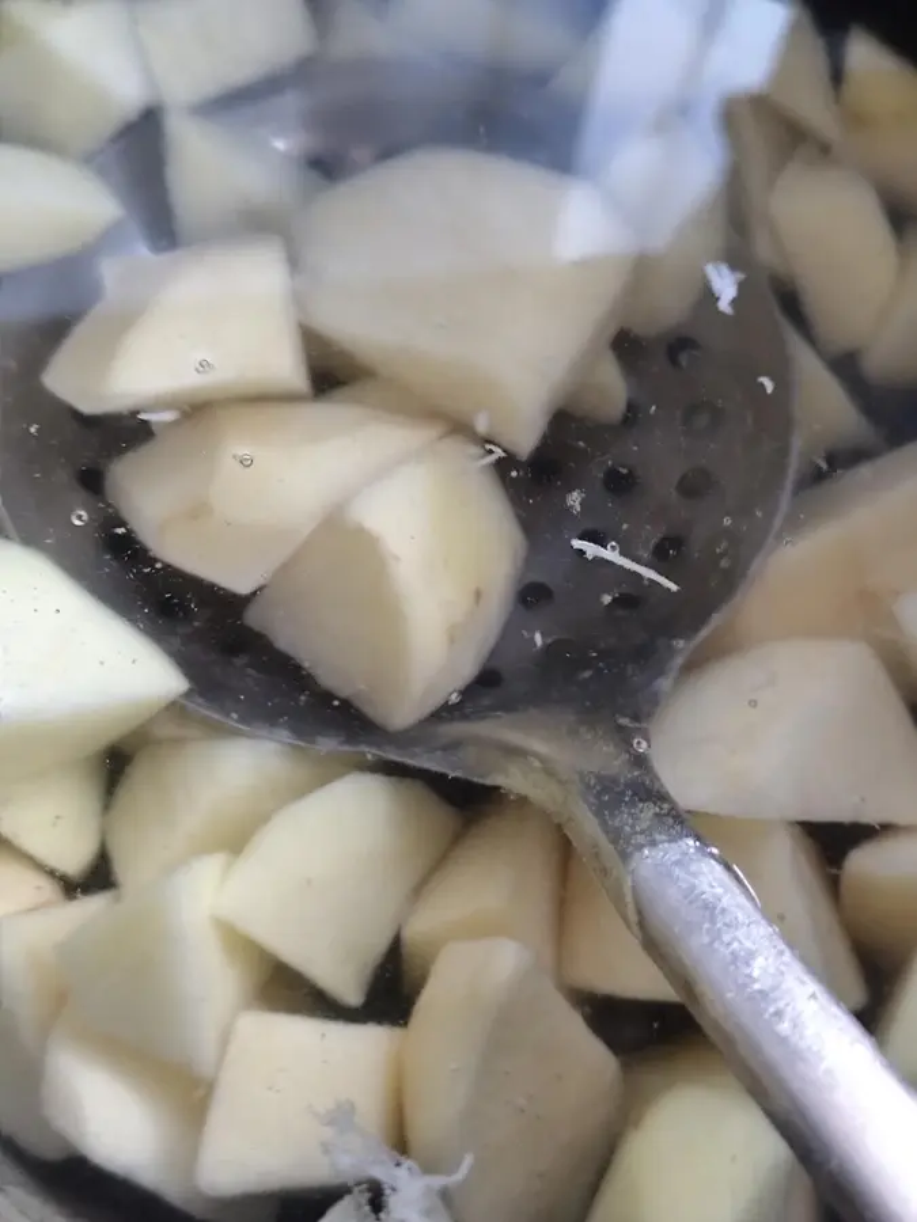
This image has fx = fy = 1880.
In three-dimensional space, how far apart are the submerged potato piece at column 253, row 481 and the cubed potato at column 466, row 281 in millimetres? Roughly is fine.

40

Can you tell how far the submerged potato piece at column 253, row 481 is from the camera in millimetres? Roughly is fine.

239

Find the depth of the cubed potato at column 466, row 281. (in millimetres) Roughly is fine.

249

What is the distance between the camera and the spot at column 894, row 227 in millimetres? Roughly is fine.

265

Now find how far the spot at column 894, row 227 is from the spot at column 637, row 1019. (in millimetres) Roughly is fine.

117

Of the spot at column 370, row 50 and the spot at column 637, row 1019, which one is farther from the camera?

spot at column 370, row 50

